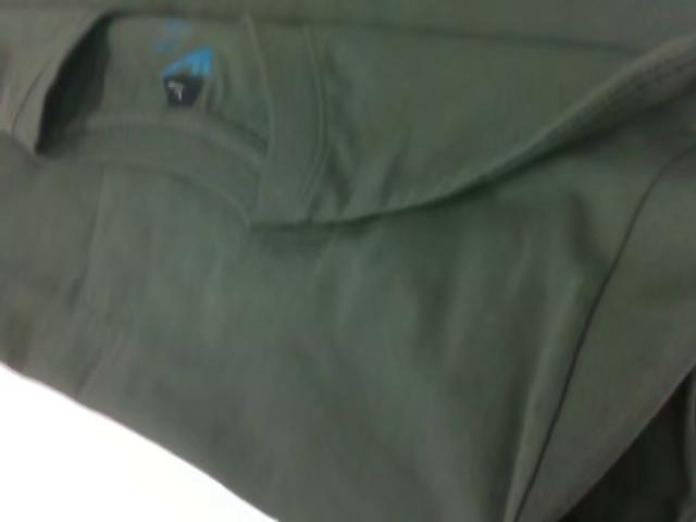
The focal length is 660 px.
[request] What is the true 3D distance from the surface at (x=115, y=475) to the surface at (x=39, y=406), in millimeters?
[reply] Around 67 mm.
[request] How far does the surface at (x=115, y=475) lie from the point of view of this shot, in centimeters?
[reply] Around 31.9 cm.
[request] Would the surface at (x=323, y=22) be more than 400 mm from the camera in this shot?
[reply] No.
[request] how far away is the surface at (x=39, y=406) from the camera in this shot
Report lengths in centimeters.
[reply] Around 35.1 cm.
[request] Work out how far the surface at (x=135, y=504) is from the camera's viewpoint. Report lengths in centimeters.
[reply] Around 30.9 cm.
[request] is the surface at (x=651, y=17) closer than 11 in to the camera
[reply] Yes.
